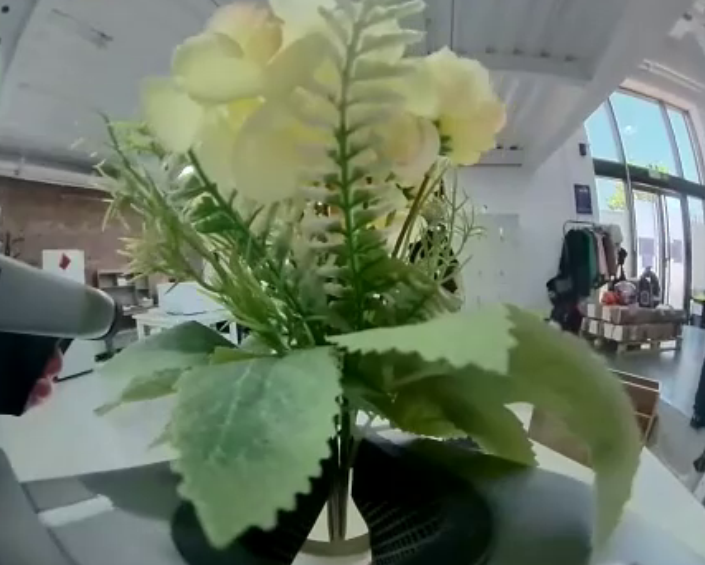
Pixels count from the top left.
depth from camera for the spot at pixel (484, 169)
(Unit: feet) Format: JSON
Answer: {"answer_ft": 10.4}
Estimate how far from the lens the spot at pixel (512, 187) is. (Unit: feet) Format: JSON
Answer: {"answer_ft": 10.0}
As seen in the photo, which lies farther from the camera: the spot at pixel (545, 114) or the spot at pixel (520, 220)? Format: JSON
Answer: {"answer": "spot at pixel (520, 220)"}
